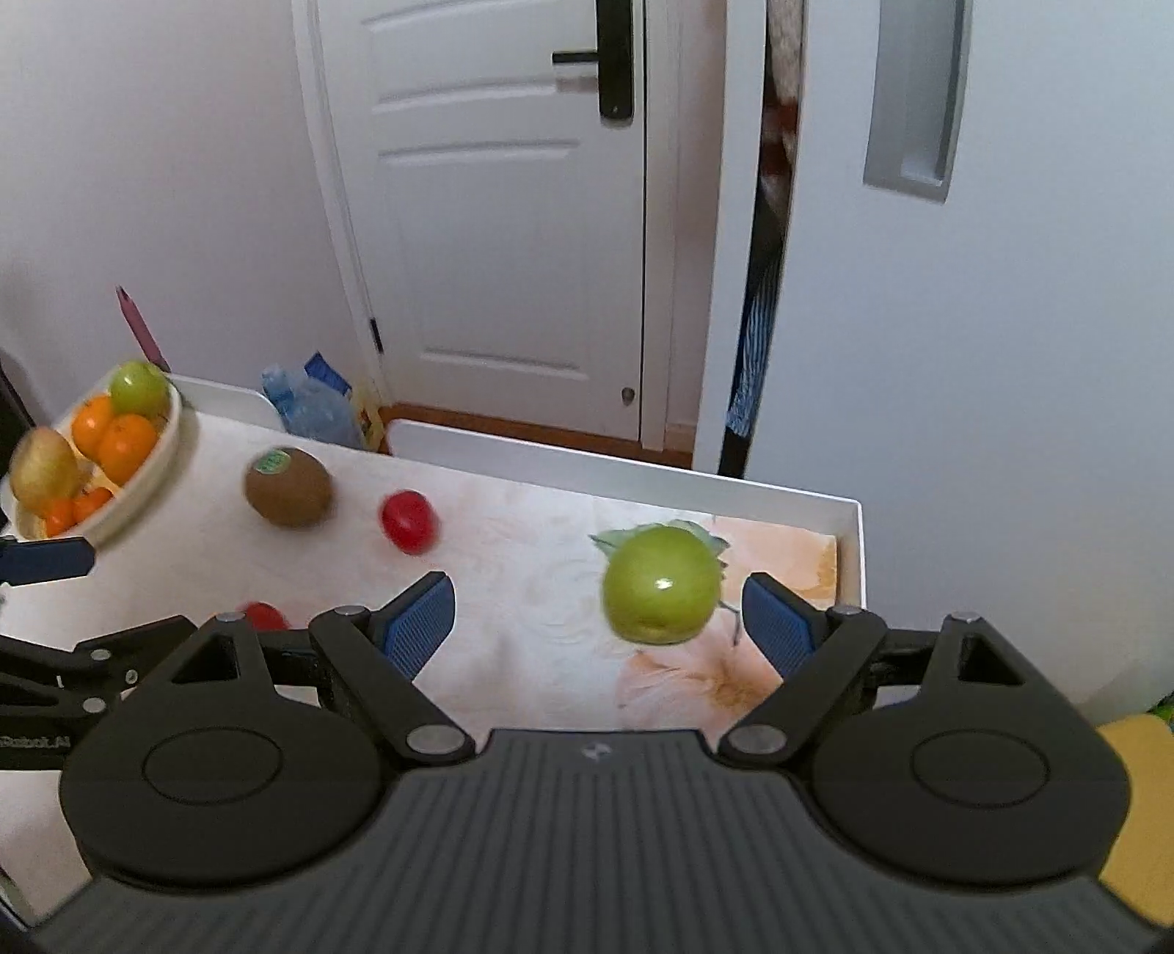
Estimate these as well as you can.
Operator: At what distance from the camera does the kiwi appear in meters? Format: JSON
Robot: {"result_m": 0.273}
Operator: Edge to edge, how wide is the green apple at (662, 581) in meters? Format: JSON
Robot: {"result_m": 0.048}
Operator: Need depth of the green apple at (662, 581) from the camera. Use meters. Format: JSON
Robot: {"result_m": 0.211}
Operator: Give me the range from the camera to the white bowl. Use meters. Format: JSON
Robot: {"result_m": 0.277}
